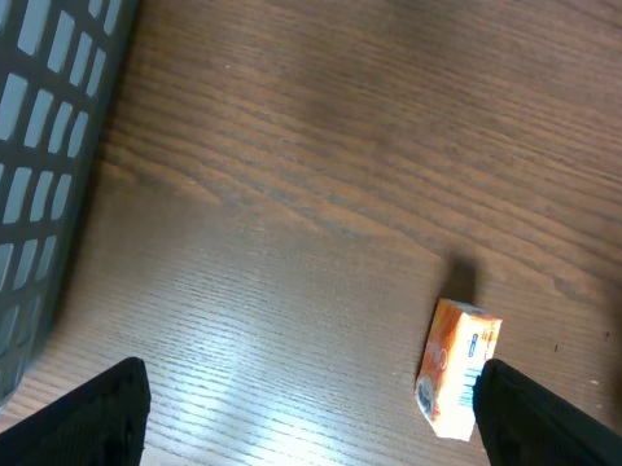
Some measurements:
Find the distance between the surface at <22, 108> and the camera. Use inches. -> 7.0 inches
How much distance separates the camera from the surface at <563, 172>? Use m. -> 0.295 meters
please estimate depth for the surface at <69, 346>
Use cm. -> 29.1 centimeters
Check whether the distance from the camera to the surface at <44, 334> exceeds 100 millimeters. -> yep
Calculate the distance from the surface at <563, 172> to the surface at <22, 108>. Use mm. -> 323 millimeters
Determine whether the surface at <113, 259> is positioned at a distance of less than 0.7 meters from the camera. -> yep
